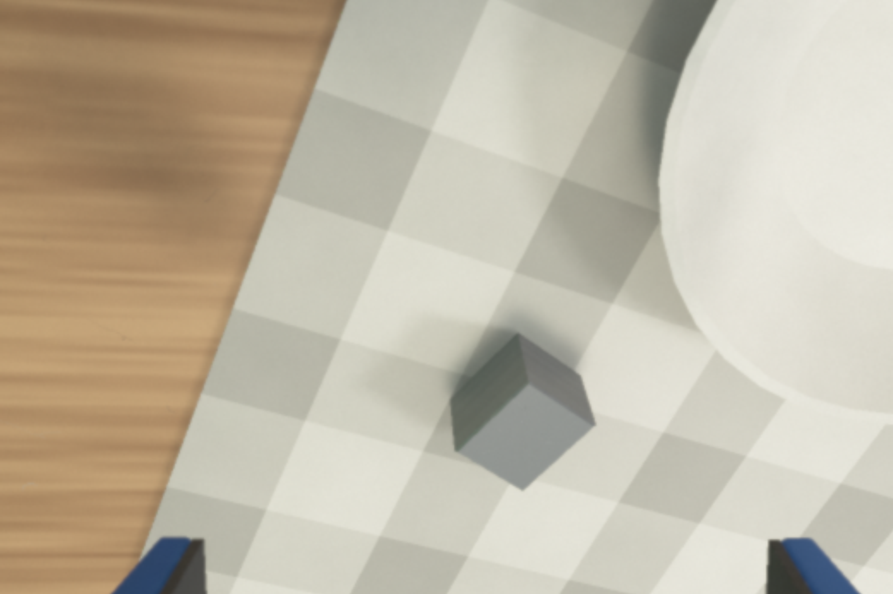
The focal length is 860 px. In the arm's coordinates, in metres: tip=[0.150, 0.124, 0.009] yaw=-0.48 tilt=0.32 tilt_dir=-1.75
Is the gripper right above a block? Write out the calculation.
Block: at (520, 413)
Going straight down, the gripper lands at: (456, 316)
Error right in the image ≈ 0.013 m
Error up in the image ≈ -0.015 m
Image right, in the arm's axes = (cos(yaw), sin(yaw)) = (cos(-0.48), sin(-0.48)) = (0.887, -0.462)
Image up, in the arm's axes = (-sin(yaw), cos(yaw)) = (0.462, 0.887)
Move = error right × image right + error up × image up = 0.013 × (0.887, -0.462) + (-0.015) × (0.462, 0.887) = (0.005, -0.019) m
Goal = tip + move = (0.150, 0.124) + (0.005, -0.019) = (0.155, 0.105) m
Distance to move = √(0.005² + (-0.019)²) = 0.01965 m
Lined up (within 0.02 m)? 0.01965 < 0.02, so yes
